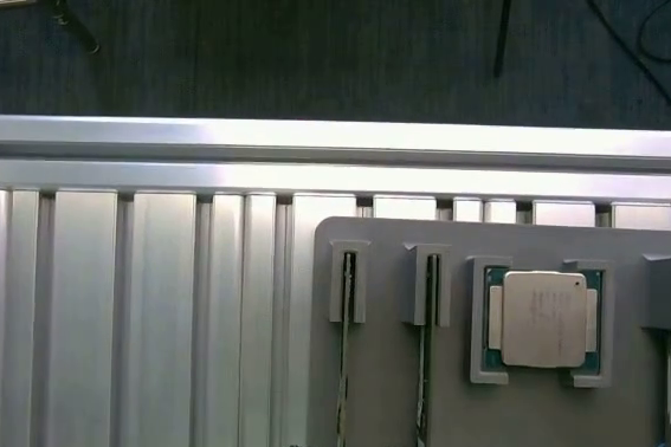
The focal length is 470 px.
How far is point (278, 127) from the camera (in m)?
0.23
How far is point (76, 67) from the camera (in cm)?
107.0
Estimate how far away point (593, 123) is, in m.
1.09
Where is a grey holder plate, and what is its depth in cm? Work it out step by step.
Pixel: (550, 444)
Opposite edges: (311, 389), (663, 403)
Span in the image = √((663 - 311)² + (403 - 389)²) = 352 px
True span ≈ 16.9 cm
Depth = focal length · true span / span in the image = 470 · 16.9 / 352 = 22.6 cm
